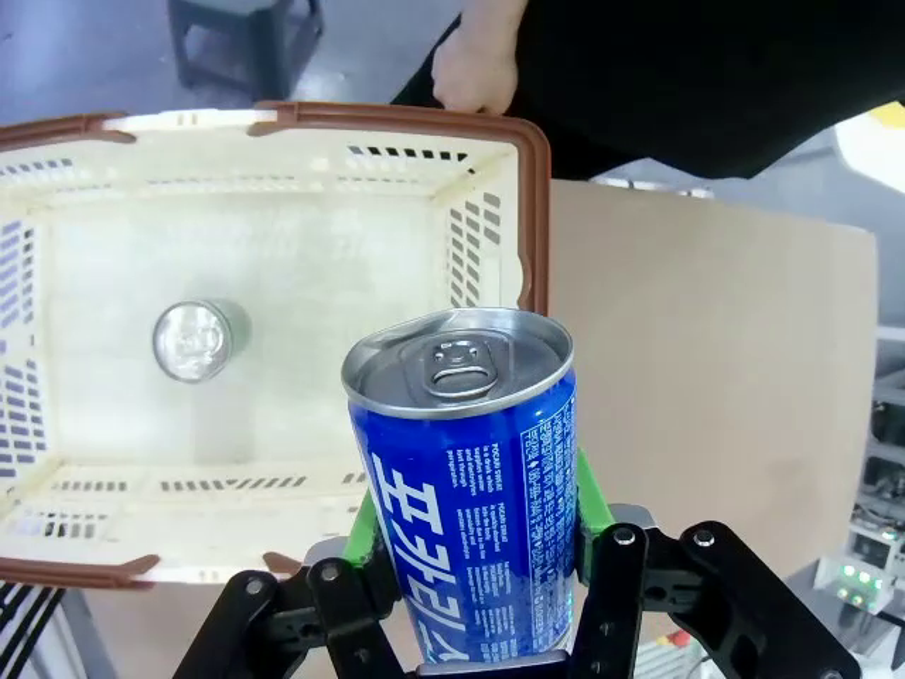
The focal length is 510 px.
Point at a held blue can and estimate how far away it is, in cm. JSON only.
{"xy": [474, 483], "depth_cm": 9.6}
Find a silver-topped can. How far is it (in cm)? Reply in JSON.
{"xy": [193, 341], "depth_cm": 28.9}
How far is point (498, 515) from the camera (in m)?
0.099
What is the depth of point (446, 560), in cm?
10.3
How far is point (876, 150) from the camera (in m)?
0.693
